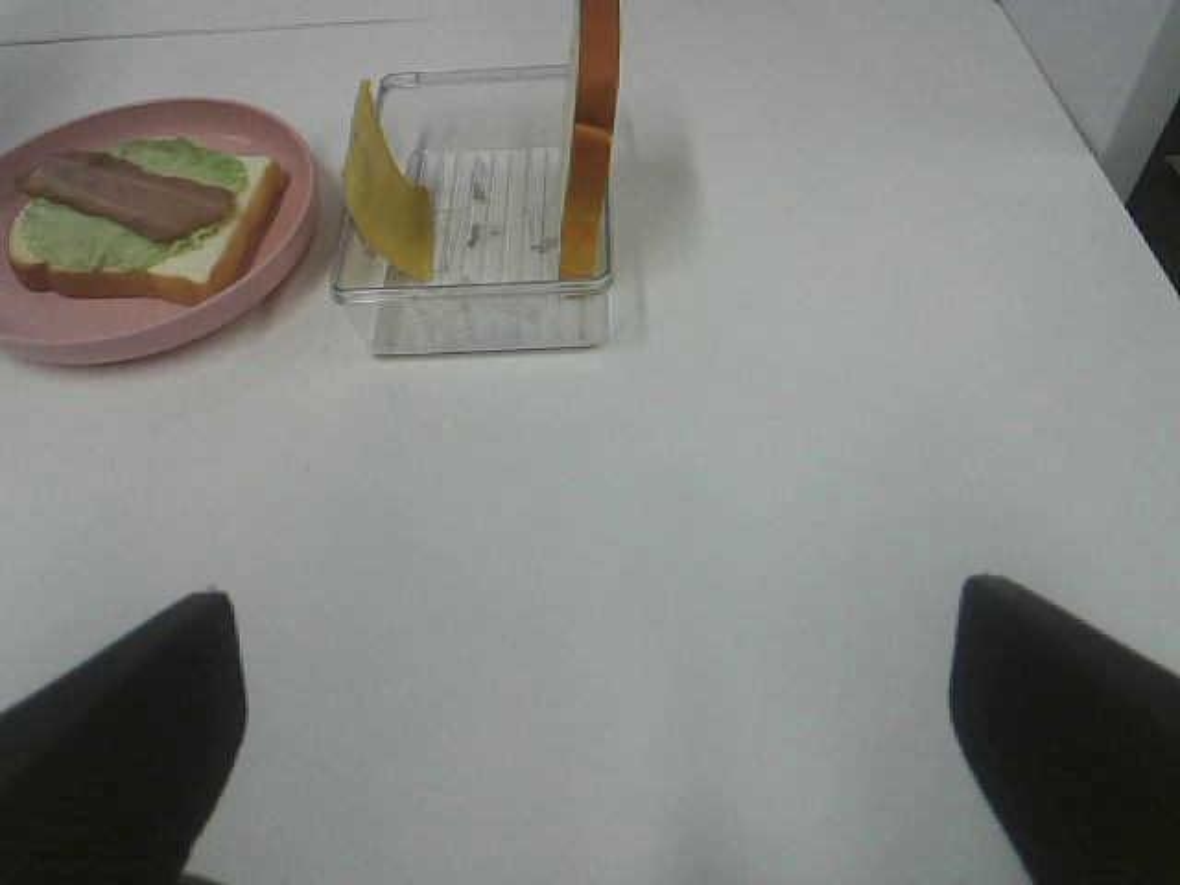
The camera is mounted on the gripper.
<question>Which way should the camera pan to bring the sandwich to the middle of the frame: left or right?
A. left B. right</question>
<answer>A</answer>
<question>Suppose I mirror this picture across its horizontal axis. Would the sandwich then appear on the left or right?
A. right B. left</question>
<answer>B</answer>
